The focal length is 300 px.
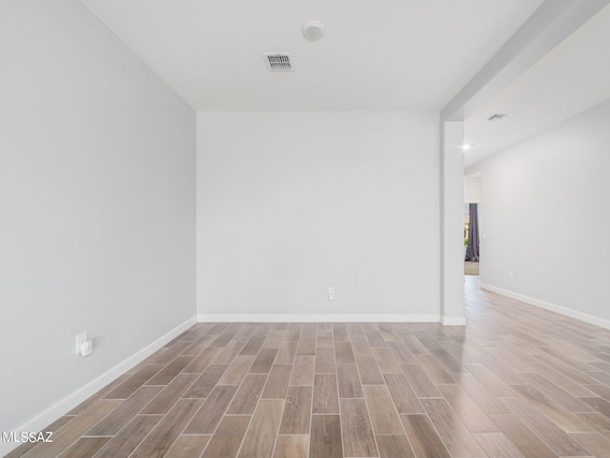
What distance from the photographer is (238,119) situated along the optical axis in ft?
12.0

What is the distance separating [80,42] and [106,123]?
49 cm

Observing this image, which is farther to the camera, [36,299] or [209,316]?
[209,316]

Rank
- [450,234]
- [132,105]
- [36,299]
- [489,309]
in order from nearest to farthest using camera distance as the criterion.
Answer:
1. [36,299]
2. [132,105]
3. [450,234]
4. [489,309]

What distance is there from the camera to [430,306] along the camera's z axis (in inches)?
142

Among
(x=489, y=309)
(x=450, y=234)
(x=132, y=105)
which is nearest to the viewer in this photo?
(x=132, y=105)

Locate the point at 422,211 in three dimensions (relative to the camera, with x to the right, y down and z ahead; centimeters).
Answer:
(143, -21, 365)

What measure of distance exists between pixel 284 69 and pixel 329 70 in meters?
0.41

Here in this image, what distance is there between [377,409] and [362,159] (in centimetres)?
269

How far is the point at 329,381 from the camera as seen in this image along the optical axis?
2148 mm

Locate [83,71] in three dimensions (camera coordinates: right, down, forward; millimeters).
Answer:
(-1425, -1011, 1906)

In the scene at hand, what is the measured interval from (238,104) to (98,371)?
2883 mm

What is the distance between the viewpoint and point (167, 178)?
2980 mm

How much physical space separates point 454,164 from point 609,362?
2.24 metres

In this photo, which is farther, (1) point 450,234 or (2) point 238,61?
(1) point 450,234

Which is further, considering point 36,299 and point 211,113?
point 211,113

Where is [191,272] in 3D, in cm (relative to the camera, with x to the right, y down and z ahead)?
(-133, 52, 349)

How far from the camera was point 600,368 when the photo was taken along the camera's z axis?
238cm

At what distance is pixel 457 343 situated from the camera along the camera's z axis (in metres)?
2.91

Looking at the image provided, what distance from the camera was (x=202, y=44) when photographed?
2372 mm

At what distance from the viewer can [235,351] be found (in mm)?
2724

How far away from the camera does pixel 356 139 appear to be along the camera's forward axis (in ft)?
12.0

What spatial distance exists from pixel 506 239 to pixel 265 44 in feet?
16.7
